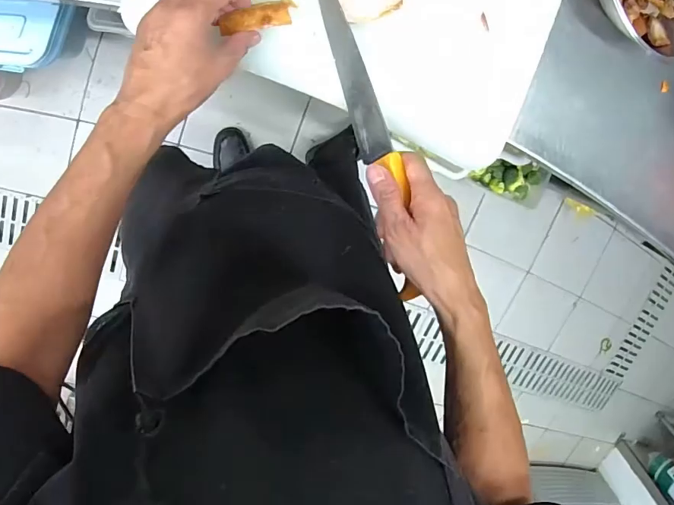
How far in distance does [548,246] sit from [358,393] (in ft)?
4.833

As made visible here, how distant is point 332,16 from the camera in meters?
0.385

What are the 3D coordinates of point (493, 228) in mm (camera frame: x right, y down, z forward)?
(515, -91, 1476)

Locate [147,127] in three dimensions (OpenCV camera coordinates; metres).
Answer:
(-0.133, -0.095, 0.313)

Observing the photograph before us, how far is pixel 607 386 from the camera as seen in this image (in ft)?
6.406

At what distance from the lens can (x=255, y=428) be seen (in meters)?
0.230

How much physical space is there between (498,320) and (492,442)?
1386mm

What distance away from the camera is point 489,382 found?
37.2cm

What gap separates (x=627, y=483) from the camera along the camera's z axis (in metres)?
1.965

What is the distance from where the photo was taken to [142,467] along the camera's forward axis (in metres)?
0.184

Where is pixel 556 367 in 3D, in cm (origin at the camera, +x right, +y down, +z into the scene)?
(95.3, 45.0, 179.9)

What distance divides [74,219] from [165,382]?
140 millimetres

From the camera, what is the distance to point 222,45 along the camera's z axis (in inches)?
13.16

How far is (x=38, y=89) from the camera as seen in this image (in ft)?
3.546

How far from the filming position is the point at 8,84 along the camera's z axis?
1.016 m

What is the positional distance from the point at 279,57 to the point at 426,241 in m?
0.209
